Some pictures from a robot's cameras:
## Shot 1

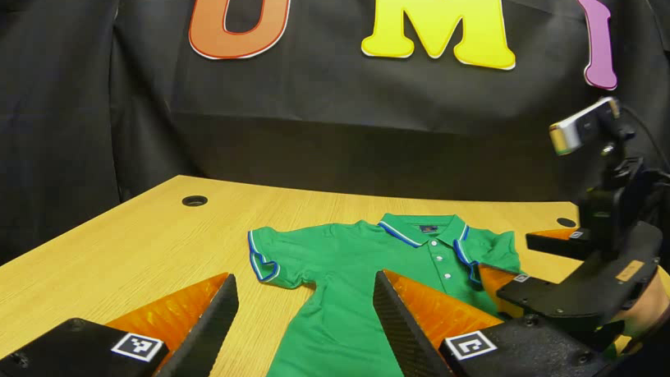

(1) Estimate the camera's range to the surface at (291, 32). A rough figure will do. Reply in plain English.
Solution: It's roughly 18 inches from the lens.
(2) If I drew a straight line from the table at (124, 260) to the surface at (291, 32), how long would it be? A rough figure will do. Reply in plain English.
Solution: approx 22 inches
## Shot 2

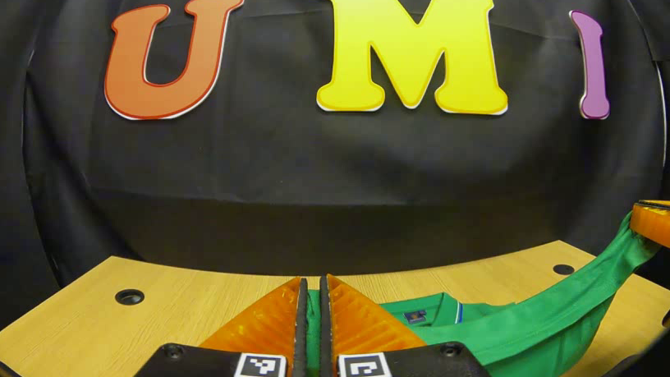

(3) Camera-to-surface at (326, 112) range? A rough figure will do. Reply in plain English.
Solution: 15 inches from the camera.
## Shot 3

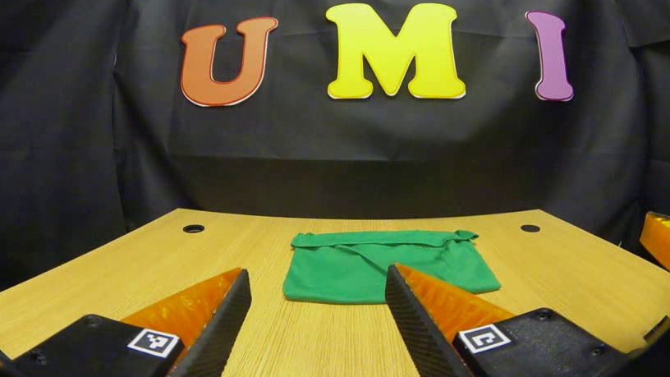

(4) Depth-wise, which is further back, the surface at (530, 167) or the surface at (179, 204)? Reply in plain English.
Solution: the surface at (179, 204)
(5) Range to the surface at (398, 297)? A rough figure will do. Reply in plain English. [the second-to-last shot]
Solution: Close to 16 inches.
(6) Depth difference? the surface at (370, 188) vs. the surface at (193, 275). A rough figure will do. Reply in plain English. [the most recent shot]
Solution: The gap is 10 inches.
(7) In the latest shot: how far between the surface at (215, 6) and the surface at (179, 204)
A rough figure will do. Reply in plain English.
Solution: Estimated: 27 inches.
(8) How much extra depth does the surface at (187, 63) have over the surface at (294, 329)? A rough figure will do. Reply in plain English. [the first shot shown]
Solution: Just about 10 inches.
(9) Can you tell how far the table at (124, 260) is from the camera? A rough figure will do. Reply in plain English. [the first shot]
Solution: It's roughly 11 inches from the lens.
